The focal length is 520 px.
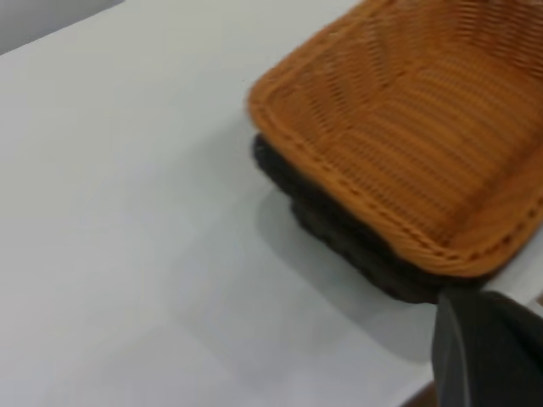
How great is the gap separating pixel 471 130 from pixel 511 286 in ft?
0.557

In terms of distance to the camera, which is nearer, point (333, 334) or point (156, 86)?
point (333, 334)

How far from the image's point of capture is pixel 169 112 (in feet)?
1.906

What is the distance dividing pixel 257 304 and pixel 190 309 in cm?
5.8

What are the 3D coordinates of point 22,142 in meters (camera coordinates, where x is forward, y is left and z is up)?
(0.565, 0.274, 0.073)

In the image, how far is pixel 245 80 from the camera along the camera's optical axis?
0.605 meters

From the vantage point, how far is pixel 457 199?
49.7 centimetres

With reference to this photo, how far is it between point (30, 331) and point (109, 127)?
23.3 cm

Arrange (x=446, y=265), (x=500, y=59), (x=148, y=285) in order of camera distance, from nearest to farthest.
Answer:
(x=446, y=265) < (x=148, y=285) < (x=500, y=59)

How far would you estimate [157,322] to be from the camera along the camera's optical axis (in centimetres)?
44.4

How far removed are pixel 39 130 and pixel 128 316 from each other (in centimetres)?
25.6

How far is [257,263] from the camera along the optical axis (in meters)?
0.473

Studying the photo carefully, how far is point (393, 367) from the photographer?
0.417 metres

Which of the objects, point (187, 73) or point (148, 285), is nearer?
point (148, 285)

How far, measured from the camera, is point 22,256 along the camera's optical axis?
0.485m

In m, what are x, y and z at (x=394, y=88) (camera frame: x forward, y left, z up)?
(0.571, -0.128, 0.133)

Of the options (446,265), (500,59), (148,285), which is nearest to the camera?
(446,265)

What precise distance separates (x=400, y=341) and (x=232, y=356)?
13.9 centimetres

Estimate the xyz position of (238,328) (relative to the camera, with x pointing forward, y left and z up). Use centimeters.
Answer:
(43.9, 3.2, -10.1)

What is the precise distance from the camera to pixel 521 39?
56.9 centimetres

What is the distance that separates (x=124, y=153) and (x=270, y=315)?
0.240 metres

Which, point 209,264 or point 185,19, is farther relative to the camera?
point 185,19

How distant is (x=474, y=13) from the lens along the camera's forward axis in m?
0.588
